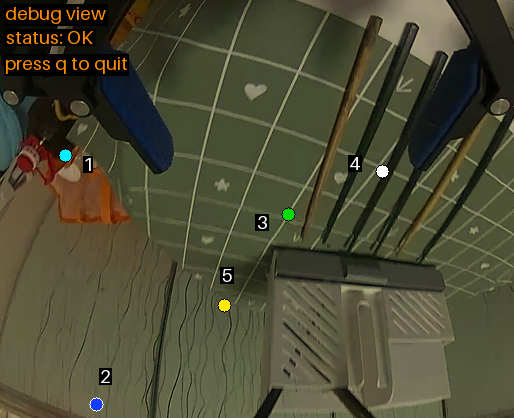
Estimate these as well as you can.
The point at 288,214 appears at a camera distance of 297 mm.
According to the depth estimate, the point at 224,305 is 711 mm from the camera.
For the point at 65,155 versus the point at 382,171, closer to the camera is the point at 382,171.
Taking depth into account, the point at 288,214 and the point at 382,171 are 105 mm apart.
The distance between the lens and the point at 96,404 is 457 mm.
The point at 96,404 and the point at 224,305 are 412 mm apart.
